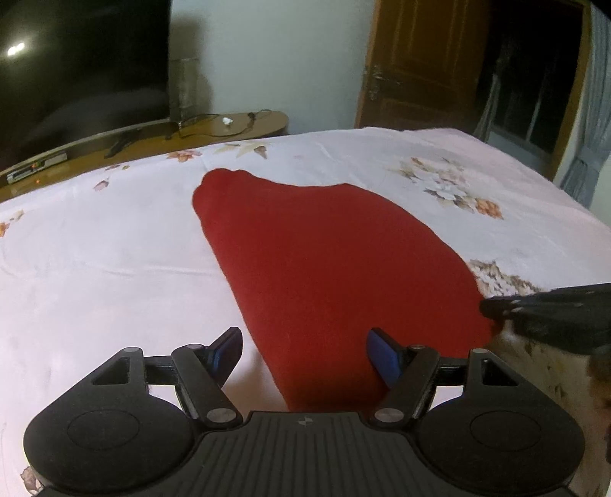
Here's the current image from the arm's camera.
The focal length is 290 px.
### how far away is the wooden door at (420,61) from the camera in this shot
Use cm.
The depth is 117.7 centimeters.

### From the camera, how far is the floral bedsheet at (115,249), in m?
Roughly 0.275 meters from the viewpoint.

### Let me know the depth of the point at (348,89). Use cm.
129.2 centimeters.

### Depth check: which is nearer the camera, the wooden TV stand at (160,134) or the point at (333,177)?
It's the point at (333,177).

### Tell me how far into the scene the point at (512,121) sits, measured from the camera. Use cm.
It's about 227.6 centimeters away.

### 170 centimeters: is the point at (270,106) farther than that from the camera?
no

